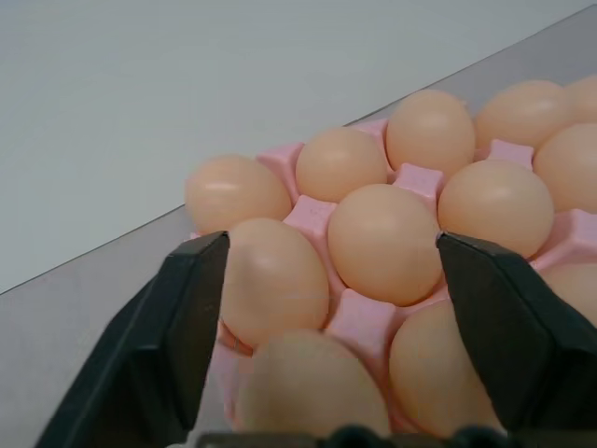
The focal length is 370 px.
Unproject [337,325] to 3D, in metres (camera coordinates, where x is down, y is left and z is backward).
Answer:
(0.030, -0.012, -0.112)

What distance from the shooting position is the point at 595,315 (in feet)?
0.318

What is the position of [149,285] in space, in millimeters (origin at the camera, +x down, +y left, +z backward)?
(11, 29, -71)

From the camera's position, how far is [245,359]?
0.355 feet

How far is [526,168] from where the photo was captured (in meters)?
0.133

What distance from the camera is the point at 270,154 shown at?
6.52 inches

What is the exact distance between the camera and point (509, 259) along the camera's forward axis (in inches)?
3.05

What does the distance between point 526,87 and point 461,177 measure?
74 millimetres

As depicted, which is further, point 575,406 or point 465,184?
point 465,184

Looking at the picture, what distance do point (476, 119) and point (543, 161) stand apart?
42mm

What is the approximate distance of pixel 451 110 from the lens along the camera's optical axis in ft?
0.514

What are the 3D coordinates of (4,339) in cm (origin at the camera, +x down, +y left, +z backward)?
(4.5, 11.7, -14.4)

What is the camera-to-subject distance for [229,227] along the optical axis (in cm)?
13.4

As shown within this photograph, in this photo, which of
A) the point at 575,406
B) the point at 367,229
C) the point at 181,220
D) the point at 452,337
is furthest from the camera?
the point at 181,220

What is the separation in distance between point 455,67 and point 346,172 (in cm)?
19.1

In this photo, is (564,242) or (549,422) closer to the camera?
(549,422)

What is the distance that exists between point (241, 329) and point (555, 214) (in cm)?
12.3

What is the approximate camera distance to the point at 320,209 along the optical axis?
138 mm

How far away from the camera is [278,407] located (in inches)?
3.54

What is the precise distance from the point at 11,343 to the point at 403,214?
15.8 centimetres

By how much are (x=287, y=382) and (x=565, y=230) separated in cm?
11.1

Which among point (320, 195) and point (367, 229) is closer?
point (367, 229)

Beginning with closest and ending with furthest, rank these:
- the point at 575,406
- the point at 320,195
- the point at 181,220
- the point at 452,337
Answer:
1. the point at 575,406
2. the point at 452,337
3. the point at 320,195
4. the point at 181,220
